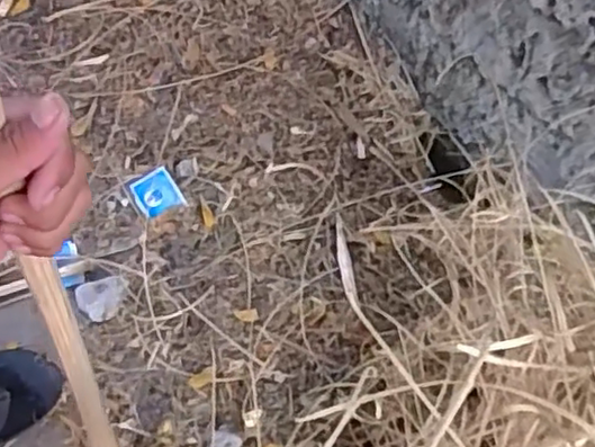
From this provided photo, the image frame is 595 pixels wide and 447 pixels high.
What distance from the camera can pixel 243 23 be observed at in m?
1.101

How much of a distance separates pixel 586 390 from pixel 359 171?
38.4 cm

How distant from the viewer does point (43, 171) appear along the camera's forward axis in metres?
0.293

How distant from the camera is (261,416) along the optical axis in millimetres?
837

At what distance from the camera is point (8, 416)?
0.754m

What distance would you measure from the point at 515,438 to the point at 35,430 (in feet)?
1.617

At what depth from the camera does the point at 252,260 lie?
0.925 meters

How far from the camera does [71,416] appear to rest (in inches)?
31.84

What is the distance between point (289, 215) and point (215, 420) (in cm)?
28.0

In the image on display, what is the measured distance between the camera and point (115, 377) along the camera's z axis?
0.844 metres

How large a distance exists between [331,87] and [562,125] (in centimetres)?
31.1

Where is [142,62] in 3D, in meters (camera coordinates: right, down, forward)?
(-0.232, -0.239, 1.048)

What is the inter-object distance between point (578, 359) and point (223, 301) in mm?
380

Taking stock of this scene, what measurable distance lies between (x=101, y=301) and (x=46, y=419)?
0.156 metres

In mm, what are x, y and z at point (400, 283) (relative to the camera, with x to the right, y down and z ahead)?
(121, 73, 943)

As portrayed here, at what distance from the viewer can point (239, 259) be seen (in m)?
0.925

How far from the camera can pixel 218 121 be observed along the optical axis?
1.029 m

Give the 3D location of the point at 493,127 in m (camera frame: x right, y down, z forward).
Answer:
(0.253, -0.130, 1.038)
